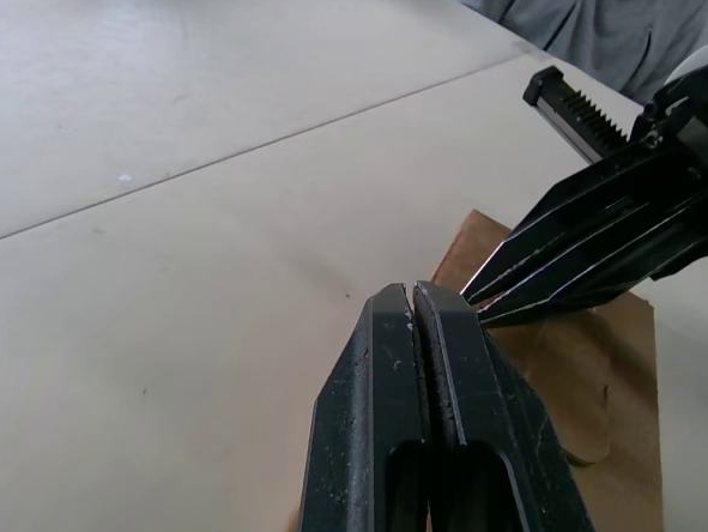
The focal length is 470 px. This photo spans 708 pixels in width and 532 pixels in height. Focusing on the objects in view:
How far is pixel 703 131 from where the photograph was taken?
0.379 feet

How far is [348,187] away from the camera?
0.817 feet

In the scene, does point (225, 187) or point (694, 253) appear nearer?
point (694, 253)

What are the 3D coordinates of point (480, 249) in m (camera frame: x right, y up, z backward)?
(0.038, 0.005, -0.142)

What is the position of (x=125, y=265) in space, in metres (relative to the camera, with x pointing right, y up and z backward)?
(-0.086, 0.000, -0.180)

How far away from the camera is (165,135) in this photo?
23.5cm

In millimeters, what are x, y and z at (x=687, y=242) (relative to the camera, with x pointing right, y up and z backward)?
(82, 6, -113)

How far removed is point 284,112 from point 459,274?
0.626ft

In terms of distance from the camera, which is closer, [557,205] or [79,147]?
[557,205]

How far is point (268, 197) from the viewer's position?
0.750 ft

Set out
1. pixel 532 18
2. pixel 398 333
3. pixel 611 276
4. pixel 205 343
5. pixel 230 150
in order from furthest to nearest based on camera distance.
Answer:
pixel 532 18 > pixel 230 150 > pixel 205 343 > pixel 611 276 > pixel 398 333

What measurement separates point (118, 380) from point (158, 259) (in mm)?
55

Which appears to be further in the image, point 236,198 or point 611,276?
point 236,198

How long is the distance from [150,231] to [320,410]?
0.509 ft

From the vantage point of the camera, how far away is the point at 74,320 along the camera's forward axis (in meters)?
0.157

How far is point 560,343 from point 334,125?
20.7 cm

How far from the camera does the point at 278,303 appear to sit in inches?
7.31

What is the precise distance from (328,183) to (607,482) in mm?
182

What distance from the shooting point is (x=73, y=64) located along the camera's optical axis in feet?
0.837

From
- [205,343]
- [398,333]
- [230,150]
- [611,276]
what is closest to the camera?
[398,333]

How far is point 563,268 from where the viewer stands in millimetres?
110

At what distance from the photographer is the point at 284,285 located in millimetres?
193

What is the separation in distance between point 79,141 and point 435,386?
0.215 metres
